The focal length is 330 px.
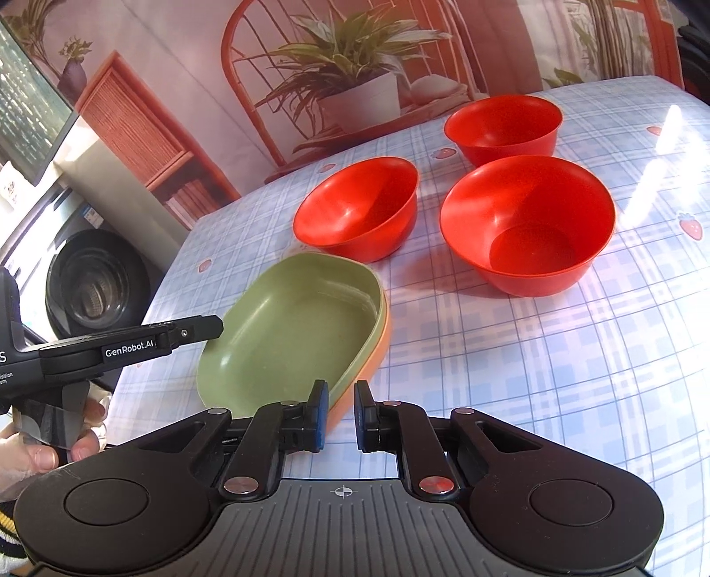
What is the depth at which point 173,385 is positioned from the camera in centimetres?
32.2

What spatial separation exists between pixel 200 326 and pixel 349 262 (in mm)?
109

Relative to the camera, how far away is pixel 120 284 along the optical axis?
1182 mm

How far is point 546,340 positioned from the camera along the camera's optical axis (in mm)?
171

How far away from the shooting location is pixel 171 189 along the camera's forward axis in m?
0.637

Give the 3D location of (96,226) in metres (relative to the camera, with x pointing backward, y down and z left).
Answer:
(-1.074, -0.349, 1.016)

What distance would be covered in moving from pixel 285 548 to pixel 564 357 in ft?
0.596

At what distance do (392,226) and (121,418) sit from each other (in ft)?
1.285

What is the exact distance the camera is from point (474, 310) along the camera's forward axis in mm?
208

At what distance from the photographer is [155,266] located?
1348 millimetres

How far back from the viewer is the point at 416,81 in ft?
1.475

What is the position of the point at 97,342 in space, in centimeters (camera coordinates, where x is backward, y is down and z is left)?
(-14.5, 1.8, 13.3)

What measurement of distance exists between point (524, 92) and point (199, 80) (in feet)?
1.911

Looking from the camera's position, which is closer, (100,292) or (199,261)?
(199,261)

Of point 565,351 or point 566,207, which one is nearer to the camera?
point 565,351

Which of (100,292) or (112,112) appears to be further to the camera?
(100,292)

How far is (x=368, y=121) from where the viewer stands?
512 mm

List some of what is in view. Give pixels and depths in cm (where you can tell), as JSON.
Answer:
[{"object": "orange plate", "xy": [372, 362]}, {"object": "washing machine", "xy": [93, 284], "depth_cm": 110.3}, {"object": "green plate", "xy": [289, 333], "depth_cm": 22.8}]
